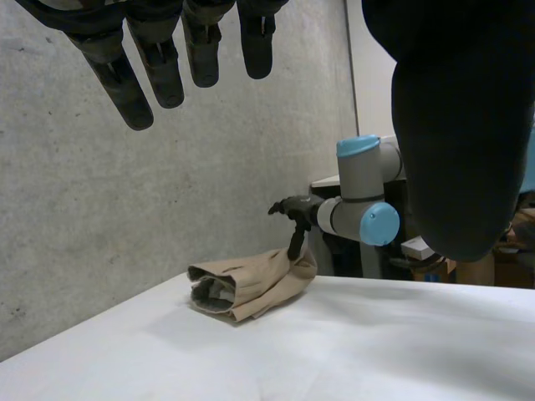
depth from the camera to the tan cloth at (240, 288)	56.4 centimeters
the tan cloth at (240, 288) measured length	26.0 centimeters
